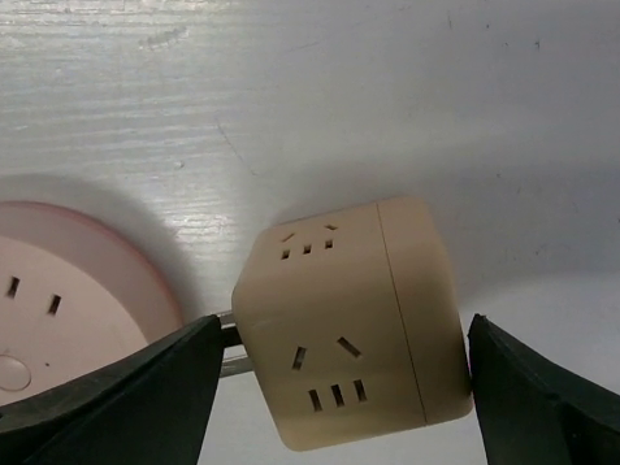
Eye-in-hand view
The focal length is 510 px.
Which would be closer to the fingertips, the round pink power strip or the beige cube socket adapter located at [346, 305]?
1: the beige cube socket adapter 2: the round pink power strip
1: the beige cube socket adapter
